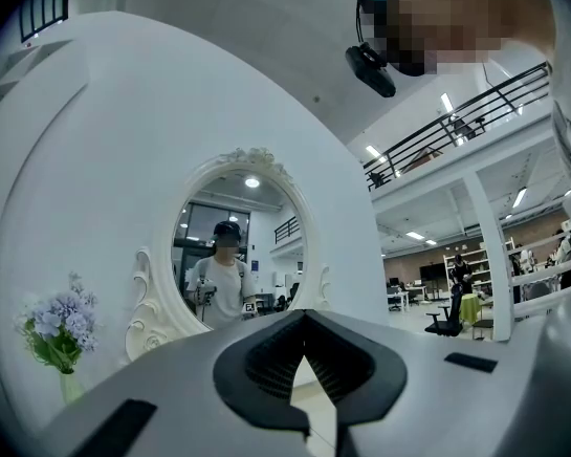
Point <278, 168> is how far from the camera? Measure in mm.
Answer:
About 613 millimeters from the camera.
Point <351, 223> is how far from the camera? Measure in mm.
Answer:
About 841 millimeters from the camera.
Point <332, 215> is how far from the camera? Measure in mm.
Answer:
About 753 millimeters from the camera.
Point <358, 87> is how far from the camera? Measure in mm.
Answer:
About 2756 millimeters from the camera.
Point <308, 191> is how far from the camera? Measure in mm.
Answer:
About 698 millimeters from the camera.
Point <188, 303> is how far from the camera? Measure in mm.
Answer:
About 371 millimeters from the camera.
Let me know the depth of point <168, 129>. Measure in mm.
Answer:
447 millimeters from the camera.
